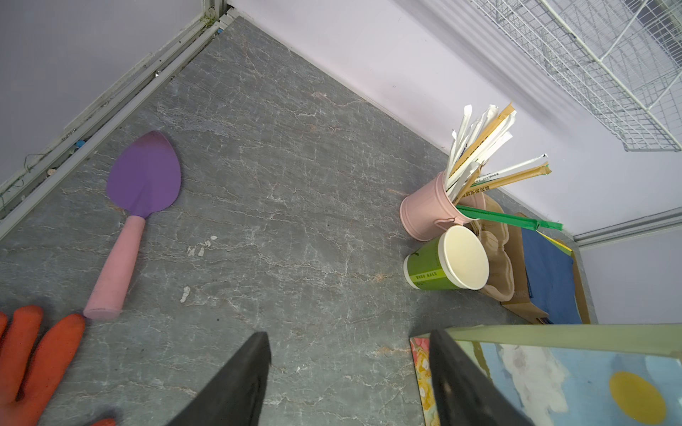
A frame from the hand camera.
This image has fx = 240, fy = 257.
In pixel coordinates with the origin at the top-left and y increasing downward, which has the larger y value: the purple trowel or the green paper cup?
the green paper cup

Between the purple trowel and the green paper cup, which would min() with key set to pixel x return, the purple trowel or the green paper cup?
the purple trowel

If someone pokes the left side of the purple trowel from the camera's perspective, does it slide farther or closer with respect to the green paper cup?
closer

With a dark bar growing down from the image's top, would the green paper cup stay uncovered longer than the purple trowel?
yes

